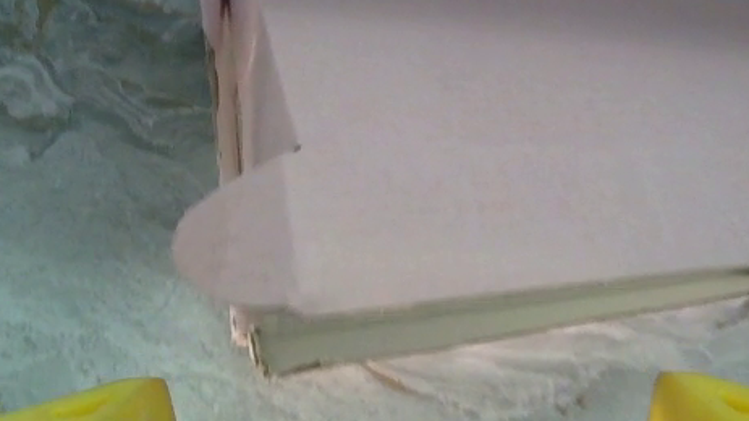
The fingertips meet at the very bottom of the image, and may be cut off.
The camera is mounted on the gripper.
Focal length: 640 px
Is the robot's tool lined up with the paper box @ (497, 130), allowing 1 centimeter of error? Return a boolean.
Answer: False
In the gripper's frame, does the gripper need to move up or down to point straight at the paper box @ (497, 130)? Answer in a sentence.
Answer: To aim directly at the paper box @ (497, 130), the end effector must shift, in its own frame, up.
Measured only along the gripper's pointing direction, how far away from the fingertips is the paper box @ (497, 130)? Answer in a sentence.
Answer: The gripper's remaining advance to be level with the paper box @ (497, 130) is 52 millimeters.
